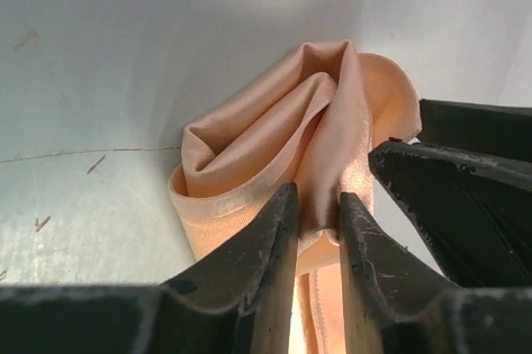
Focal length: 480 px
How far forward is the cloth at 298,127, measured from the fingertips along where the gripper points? roughly 0.024m
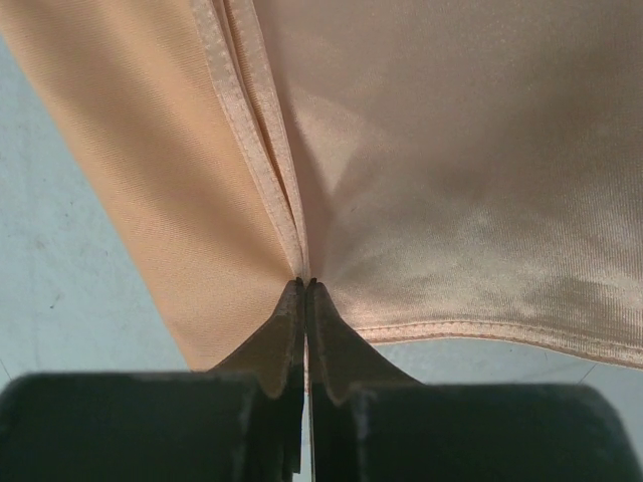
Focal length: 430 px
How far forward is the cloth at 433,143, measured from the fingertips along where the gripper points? roughly 0.016m
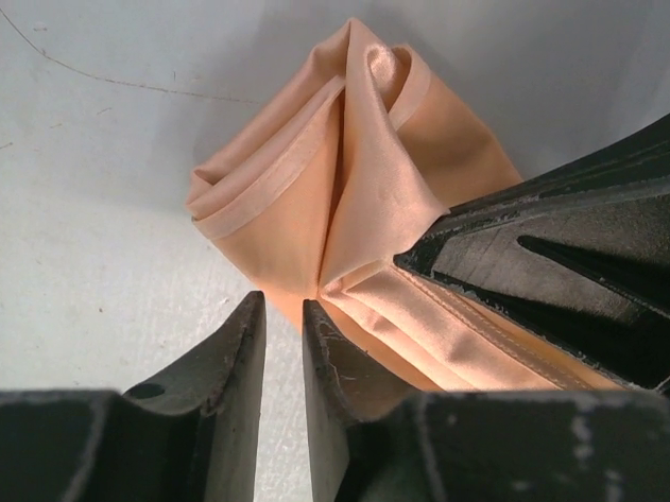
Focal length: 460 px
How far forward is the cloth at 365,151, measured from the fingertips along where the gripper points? roughly 0.028m
